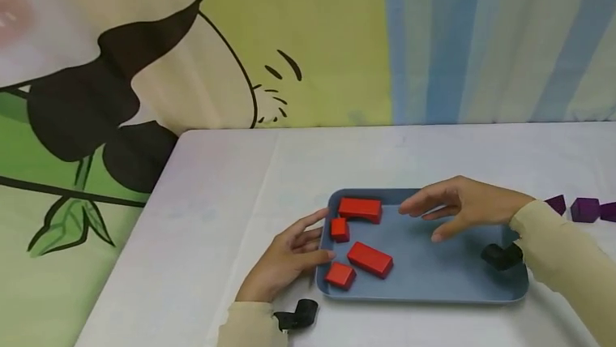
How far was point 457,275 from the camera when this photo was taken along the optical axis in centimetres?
47.5

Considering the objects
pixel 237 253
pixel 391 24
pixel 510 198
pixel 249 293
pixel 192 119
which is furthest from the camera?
pixel 192 119

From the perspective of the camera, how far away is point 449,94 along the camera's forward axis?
60.3cm

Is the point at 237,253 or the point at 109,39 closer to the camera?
the point at 237,253

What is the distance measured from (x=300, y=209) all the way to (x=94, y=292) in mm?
322

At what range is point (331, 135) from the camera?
0.71m

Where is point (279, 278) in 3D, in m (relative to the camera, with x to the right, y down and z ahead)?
(-0.034, 0.139, 0.456)

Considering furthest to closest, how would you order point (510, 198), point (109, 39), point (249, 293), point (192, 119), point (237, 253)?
point (192, 119)
point (109, 39)
point (237, 253)
point (249, 293)
point (510, 198)

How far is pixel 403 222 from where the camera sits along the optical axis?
551mm

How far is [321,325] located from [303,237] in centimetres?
13.4

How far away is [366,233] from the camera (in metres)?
0.56

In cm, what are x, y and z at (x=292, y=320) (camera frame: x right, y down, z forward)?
(-1.9, 20.1, 46.5)

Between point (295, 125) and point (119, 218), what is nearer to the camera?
point (119, 218)

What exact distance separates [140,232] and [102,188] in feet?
0.30

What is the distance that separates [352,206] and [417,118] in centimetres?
23.7

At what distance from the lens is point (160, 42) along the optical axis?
65.6cm

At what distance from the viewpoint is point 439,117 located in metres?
0.66

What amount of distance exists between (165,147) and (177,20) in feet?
0.87

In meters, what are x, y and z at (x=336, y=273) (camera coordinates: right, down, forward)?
(0.038, 0.148, 0.497)

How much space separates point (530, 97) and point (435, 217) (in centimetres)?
30.0

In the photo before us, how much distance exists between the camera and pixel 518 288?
44.1cm

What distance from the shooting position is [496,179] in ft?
1.85

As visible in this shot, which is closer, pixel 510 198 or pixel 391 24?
pixel 510 198
